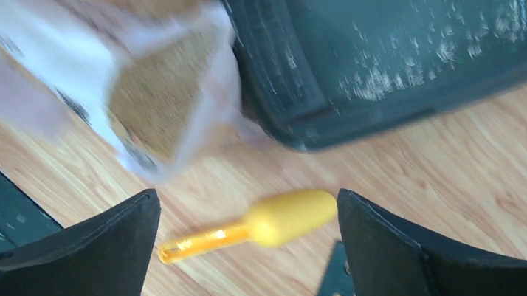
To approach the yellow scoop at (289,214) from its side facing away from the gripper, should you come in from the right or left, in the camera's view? right
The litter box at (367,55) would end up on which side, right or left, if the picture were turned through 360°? right
